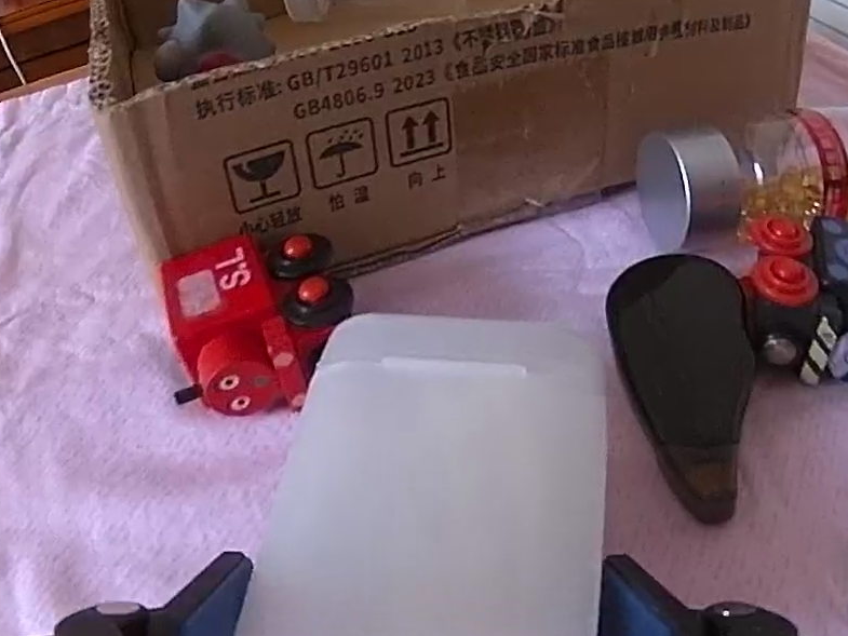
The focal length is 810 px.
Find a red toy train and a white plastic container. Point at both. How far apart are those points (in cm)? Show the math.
Red toy train: at (250, 319), depth ≈ 20.5 cm
White plastic container: at (424, 596), depth ≈ 11.8 cm
Difference across the image ≈ 6.6 cm
Depth difference = 20.5 - 11.8 = 8.7 cm
Total distance = √(difference across the image² + depth difference²) = √(6.6² + 8.7²) = 10.9 cm
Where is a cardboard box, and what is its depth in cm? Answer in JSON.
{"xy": [393, 129], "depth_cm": 22.7}
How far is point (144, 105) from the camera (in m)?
0.192
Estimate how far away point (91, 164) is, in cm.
33.0
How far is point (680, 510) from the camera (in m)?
0.183
